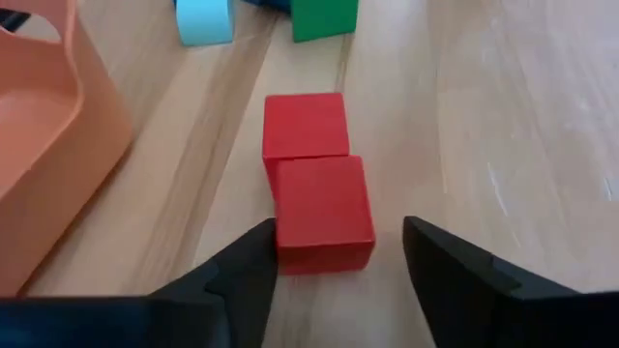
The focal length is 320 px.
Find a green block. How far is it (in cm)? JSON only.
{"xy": [323, 17], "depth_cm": 17.4}
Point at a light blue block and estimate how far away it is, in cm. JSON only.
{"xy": [205, 15], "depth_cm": 17.6}
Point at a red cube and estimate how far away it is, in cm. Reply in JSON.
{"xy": [325, 230], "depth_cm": 9.1}
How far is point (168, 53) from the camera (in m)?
0.181
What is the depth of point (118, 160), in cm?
14.0
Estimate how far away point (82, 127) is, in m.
0.111
